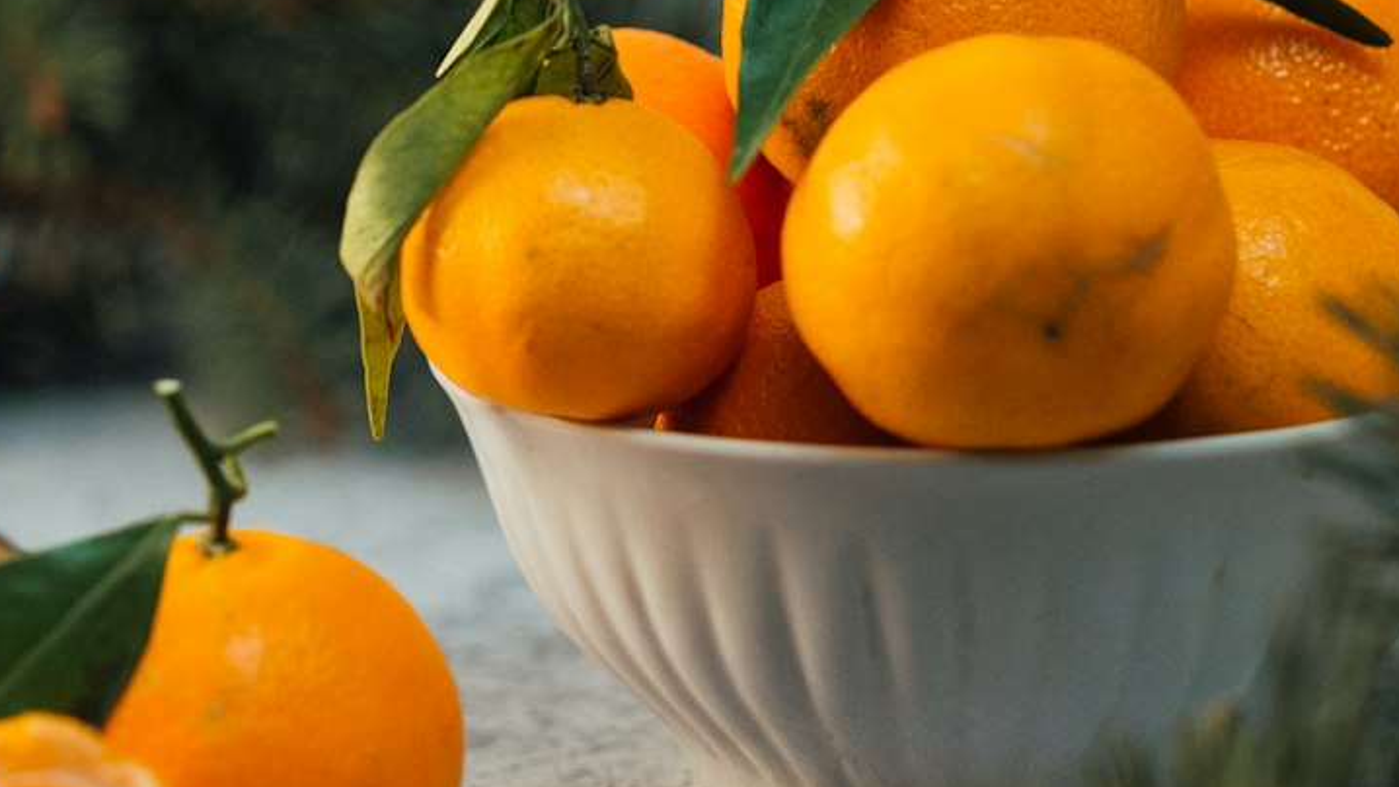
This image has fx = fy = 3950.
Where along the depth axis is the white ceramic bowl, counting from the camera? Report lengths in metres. about 0.549 meters
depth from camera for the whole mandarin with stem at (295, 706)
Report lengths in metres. about 0.538 meters
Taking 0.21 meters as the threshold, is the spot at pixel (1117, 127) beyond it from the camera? yes
